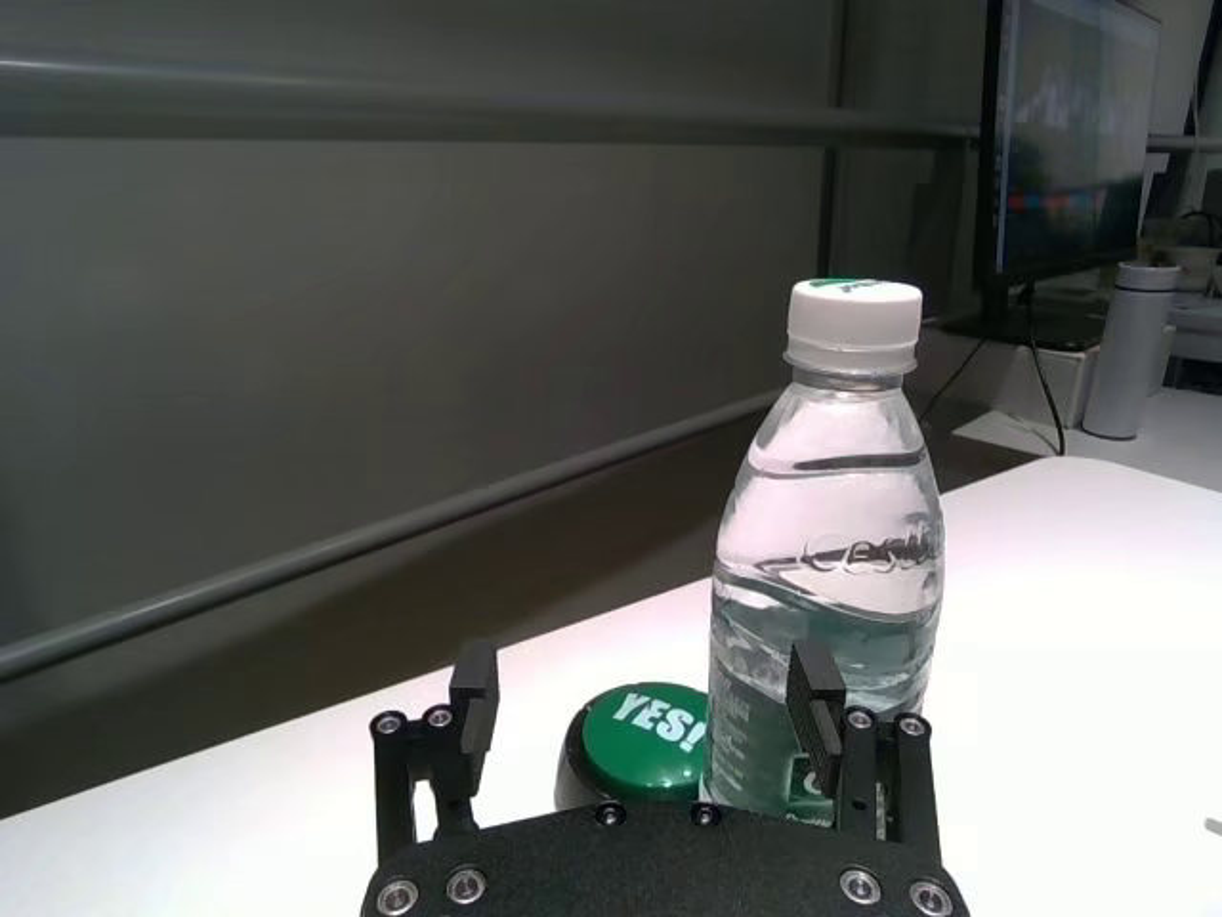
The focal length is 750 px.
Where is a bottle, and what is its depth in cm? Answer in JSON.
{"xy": [829, 539], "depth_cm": 17.7}
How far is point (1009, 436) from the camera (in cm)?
95.7
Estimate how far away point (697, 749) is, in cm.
28.6
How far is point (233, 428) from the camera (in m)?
0.691
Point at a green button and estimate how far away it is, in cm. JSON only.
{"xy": [642, 730], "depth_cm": 29.4}
